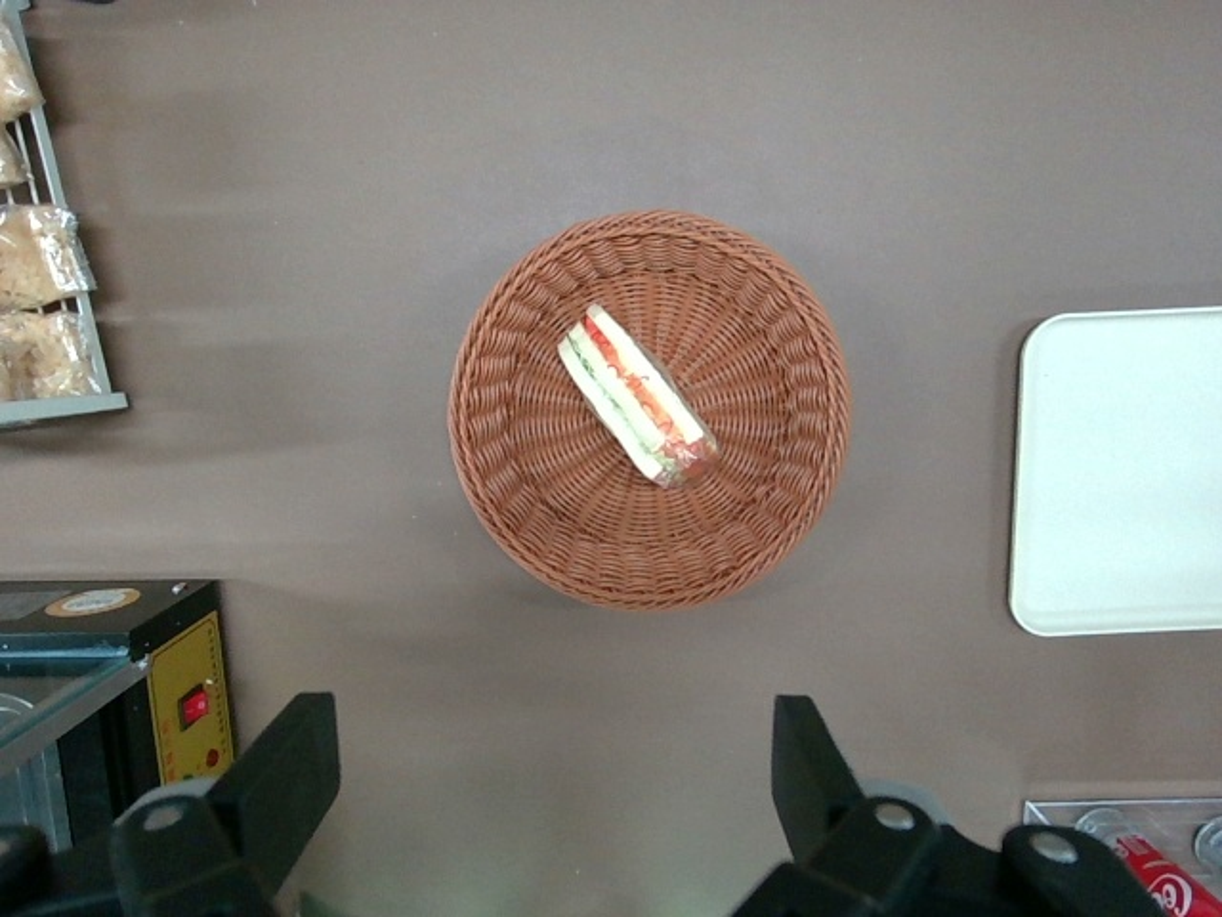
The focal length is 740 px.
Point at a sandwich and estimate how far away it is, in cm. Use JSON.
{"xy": [634, 400], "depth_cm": 49.5}
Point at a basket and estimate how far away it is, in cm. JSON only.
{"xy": [505, 449], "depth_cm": 58.2}
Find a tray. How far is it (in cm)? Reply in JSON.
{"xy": [1117, 470], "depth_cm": 60.0}
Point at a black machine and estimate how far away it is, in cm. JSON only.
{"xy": [117, 660], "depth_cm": 50.6}
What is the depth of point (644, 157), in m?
0.565
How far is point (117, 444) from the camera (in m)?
0.607
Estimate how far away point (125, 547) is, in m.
0.622
